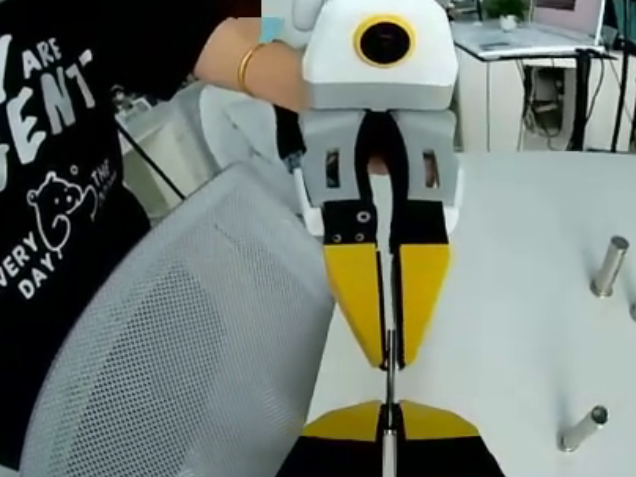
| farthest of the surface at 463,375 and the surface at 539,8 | the surface at 539,8 |
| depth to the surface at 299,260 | 14 inches |
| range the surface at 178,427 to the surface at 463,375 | 9 inches |
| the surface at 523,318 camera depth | 10 inches |
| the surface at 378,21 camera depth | 5 inches |
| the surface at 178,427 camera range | 9 inches |
